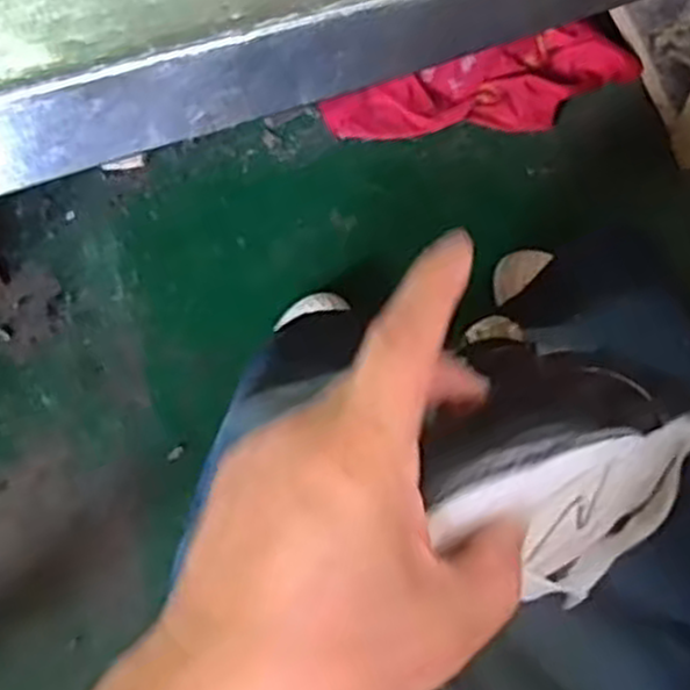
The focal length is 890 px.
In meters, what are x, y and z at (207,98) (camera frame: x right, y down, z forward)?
(-0.070, -0.127, 0.453)

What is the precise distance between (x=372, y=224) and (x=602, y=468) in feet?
2.86

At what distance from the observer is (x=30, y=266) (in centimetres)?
120.3

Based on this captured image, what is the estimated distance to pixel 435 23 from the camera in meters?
0.45

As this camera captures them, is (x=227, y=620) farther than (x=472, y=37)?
No

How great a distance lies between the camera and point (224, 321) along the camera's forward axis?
1106 mm

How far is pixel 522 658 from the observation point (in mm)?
507

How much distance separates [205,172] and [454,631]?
3.329 ft

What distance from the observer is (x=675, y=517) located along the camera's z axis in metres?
0.48

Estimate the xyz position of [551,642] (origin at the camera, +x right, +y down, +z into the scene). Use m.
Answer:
(0.115, 0.160, 0.504)

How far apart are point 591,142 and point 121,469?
716 millimetres

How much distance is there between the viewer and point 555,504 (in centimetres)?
34.3

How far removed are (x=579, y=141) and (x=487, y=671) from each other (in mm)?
808

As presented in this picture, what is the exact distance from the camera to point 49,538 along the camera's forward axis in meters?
1.12

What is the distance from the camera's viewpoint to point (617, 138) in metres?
1.13

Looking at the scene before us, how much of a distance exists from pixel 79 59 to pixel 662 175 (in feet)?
2.88

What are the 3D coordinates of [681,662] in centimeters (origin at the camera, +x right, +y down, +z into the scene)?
(17.6, 16.3, 47.1)

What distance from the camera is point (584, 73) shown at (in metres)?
1.14

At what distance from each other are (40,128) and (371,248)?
2.539 ft

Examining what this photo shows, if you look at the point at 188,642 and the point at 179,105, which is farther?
the point at 179,105
